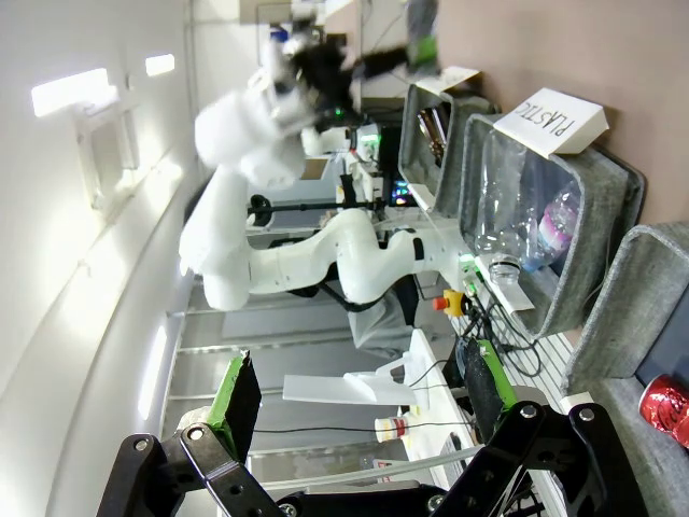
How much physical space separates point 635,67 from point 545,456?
44.2cm

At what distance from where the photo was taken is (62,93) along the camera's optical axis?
1.79 metres

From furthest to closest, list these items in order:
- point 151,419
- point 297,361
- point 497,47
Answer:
point 297,361, point 151,419, point 497,47

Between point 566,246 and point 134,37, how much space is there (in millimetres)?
3799

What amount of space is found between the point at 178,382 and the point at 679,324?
3.59 m

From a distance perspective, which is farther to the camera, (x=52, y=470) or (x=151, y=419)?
(x=151, y=419)

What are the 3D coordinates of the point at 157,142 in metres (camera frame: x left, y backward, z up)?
(1.880, -3.494, 1.236)

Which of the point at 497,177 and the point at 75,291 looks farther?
the point at 75,291

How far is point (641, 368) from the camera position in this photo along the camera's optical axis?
13.59 inches

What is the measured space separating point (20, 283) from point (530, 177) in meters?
2.08

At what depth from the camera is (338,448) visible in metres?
3.21

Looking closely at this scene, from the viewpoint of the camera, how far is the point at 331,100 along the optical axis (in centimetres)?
47.6

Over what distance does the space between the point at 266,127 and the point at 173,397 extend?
3.19 meters

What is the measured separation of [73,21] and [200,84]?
2.89 meters

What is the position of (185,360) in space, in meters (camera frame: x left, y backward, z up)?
(1.518, -3.451, -0.896)

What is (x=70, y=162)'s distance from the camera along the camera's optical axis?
1.94 metres

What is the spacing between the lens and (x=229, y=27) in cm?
421.9

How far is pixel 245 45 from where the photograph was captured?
4.39 m

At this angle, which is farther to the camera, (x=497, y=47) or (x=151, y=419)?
(x=151, y=419)

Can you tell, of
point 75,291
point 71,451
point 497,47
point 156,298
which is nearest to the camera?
point 497,47

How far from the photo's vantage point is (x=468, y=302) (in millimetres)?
1081

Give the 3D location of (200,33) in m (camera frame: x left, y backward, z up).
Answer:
(1.862, -4.199, 2.990)

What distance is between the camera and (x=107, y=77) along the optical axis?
2.36m
